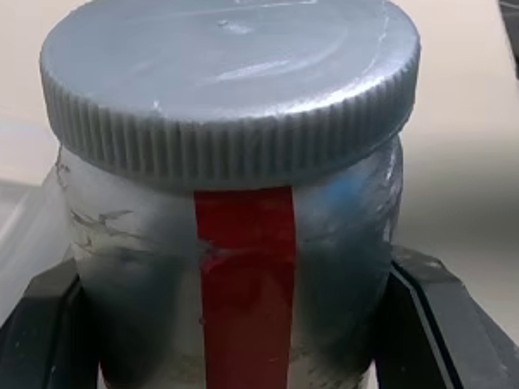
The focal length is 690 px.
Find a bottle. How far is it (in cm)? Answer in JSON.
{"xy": [229, 199], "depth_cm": 8.2}
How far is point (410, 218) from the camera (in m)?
0.29
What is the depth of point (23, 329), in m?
0.10
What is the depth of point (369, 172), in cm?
8.7
